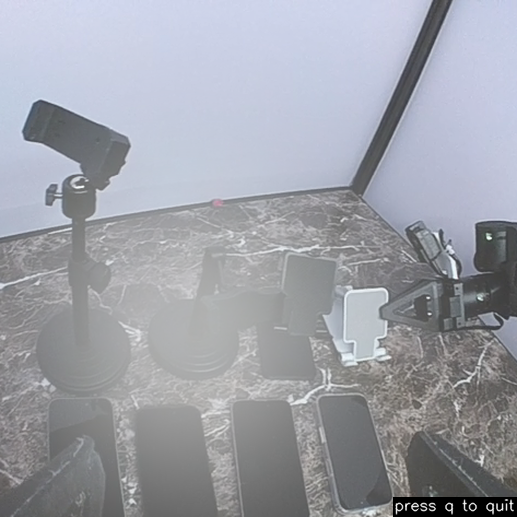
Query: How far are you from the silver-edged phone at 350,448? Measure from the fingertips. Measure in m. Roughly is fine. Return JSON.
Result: {"value_m": 0.35}
